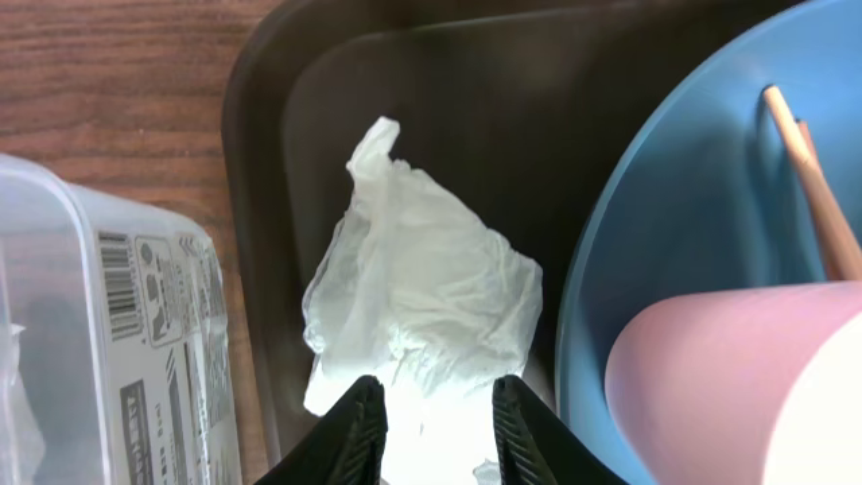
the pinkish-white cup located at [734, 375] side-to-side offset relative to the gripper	57 millimeters right
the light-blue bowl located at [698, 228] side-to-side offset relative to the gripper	92 millimeters right
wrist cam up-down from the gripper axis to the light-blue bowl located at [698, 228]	11 millimeters up
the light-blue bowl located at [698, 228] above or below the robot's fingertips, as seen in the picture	above
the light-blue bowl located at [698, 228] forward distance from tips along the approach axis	67 millimeters
